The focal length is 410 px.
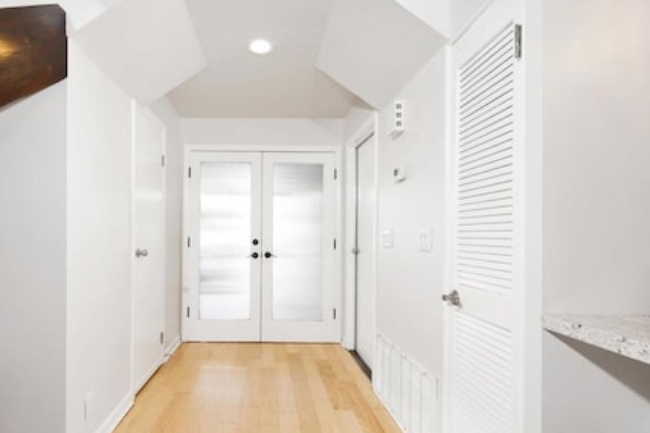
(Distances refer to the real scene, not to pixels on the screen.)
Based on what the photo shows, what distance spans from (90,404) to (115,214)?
40.5 inches

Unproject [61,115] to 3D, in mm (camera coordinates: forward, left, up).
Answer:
(1613, 1134, 439)

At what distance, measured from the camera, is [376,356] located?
2.80 meters

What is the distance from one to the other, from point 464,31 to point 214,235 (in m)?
2.92

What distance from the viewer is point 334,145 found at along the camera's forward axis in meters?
4.25

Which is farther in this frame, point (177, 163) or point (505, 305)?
point (177, 163)

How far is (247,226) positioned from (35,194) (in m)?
2.55

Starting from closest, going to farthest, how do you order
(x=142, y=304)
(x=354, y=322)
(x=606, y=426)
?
(x=606, y=426) → (x=142, y=304) → (x=354, y=322)

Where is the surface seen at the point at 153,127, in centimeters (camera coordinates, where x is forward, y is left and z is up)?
(302, 134, 69)

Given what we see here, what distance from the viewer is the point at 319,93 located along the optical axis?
3.56m

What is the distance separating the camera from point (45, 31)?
1556 millimetres

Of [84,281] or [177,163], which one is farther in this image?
[177,163]

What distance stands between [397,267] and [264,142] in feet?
7.36

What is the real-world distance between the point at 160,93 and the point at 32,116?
1215mm

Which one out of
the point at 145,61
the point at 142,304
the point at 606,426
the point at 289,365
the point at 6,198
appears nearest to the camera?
the point at 606,426

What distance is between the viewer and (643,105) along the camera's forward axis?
4.51 feet

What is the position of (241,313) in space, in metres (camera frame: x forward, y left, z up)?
(4.01, 0.87, -0.99)

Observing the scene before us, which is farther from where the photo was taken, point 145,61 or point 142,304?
point 142,304

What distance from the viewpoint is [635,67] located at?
1375mm

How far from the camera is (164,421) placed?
85.6 inches

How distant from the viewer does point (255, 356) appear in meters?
3.55

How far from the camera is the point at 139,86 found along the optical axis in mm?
2435

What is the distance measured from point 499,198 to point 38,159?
5.97 feet
